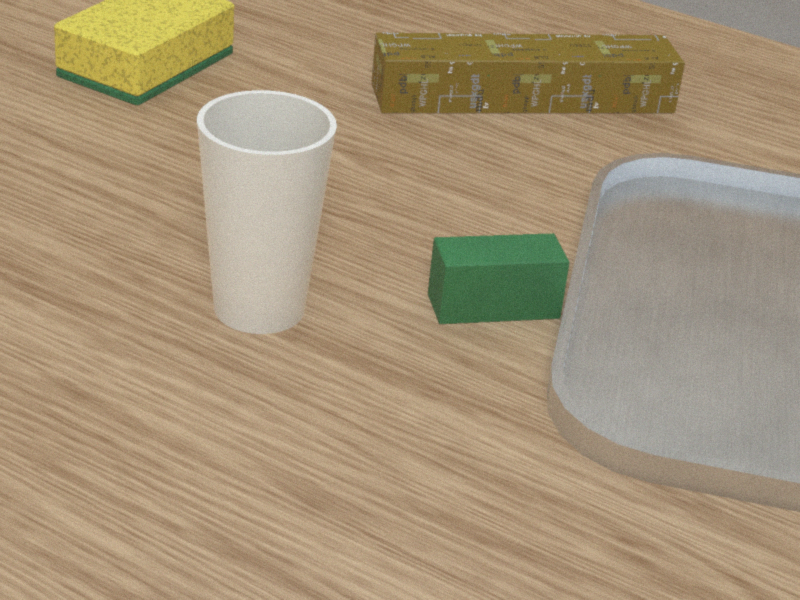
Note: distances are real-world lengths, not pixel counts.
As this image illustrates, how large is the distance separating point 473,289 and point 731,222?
0.199 m

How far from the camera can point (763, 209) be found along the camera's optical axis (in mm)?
939

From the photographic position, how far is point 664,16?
118.1 centimetres

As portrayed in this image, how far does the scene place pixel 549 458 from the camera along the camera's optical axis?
2.393 ft

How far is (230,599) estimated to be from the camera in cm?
63.7

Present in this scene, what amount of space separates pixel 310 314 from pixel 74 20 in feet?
1.010

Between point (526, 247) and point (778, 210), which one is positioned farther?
point (778, 210)

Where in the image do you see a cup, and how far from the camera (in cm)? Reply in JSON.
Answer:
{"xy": [263, 203], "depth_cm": 74.3}

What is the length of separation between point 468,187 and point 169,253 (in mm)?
191

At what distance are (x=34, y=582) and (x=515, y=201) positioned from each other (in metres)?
0.401

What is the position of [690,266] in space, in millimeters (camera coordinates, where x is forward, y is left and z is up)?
(877, -161, 19)

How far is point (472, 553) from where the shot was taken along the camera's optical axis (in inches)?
26.43

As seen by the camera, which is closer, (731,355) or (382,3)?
(731,355)

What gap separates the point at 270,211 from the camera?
747mm

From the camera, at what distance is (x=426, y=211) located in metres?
0.910

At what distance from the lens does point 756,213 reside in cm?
93.4

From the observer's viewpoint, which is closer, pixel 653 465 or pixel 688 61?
pixel 653 465

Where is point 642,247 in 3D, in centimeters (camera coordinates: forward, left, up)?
(89.0, -13.7, 3.0)

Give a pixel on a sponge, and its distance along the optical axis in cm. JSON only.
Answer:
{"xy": [142, 45], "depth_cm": 97.7}
